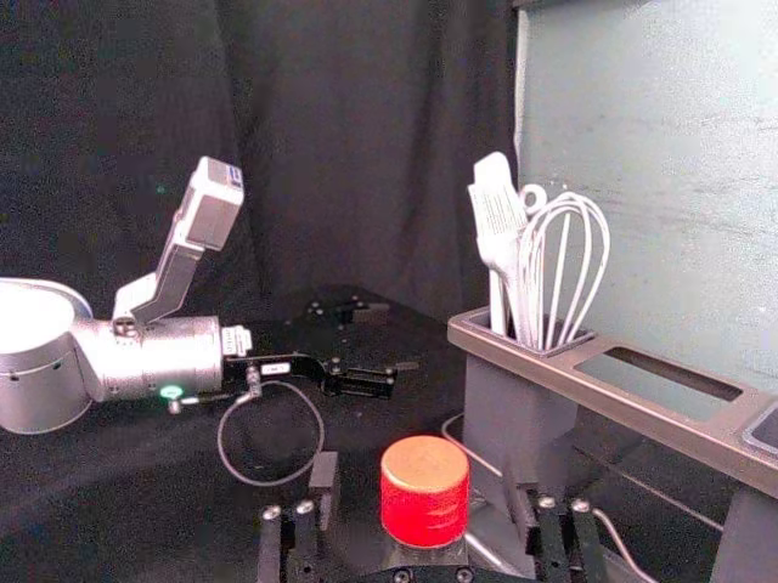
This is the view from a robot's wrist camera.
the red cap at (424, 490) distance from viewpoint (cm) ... 14.7
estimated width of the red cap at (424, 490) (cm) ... 2.9
